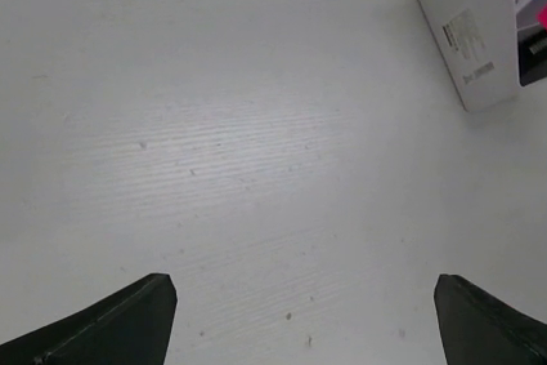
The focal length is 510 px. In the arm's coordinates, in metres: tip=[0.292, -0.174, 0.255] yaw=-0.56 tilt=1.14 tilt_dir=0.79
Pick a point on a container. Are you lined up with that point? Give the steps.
Container: at (470, 32)
Where the gripper would land if lowered vertically: (175, 315)
Offset right in the image ≈ 0.248 m
Offset up in the image ≈ 0.262 m
Image right, in the arm's axes = (cos(yaw), sin(yaw)) = (cos(-0.56), sin(-0.56)) = (0.847, -0.531)
Image up, in the arm's axes = (-sin(yaw), cos(yaw)) = (0.531, 0.847)
Move = offset right × image right + offset up × image up = 0.248 × (0.847, -0.531) + 0.262 × (0.531, 0.847) = (0.349, 0.090) m
Target = tip + move = (0.292, -0.174) + (0.349, 0.090) = (0.641, -0.084) m
Length of the move = √(0.349² + 0.090²) = 0.360 m
Lined up (within 0.02 m)? 0.360 ≥ 0.02, so no
